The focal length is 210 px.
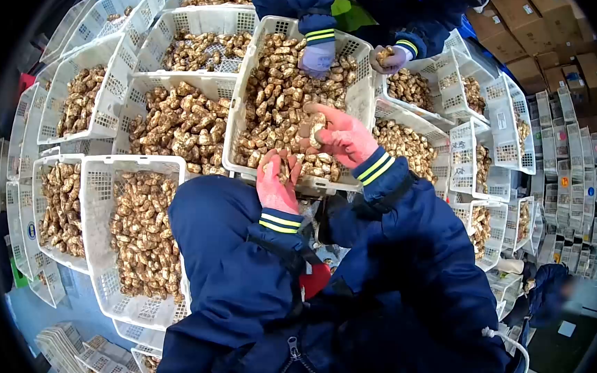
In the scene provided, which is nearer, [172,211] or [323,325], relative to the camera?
[323,325]

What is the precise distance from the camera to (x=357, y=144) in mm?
307

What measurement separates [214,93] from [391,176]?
26.25 inches

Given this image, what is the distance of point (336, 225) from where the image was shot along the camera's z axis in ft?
2.157

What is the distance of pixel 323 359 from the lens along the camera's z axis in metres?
0.152

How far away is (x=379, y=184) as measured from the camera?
306mm

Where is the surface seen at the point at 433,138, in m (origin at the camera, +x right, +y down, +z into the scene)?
(0.650, -0.240, 0.863)

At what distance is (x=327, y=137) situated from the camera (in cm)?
32.4

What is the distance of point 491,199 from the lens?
66.0cm

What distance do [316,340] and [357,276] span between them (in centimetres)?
28.8

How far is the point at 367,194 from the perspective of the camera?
34.0 centimetres

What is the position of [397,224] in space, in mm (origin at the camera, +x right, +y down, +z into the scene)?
(160, 60, 314)

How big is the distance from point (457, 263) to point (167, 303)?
28.85 inches

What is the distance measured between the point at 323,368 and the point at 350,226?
471 mm

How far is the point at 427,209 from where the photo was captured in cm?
28.4

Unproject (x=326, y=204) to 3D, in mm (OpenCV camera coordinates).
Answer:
(107, 69, 800)

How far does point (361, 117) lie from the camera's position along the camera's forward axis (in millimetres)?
575

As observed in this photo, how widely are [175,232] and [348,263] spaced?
401mm

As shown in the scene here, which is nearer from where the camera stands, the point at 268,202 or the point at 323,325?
the point at 323,325

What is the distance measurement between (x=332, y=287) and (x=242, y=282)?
251mm
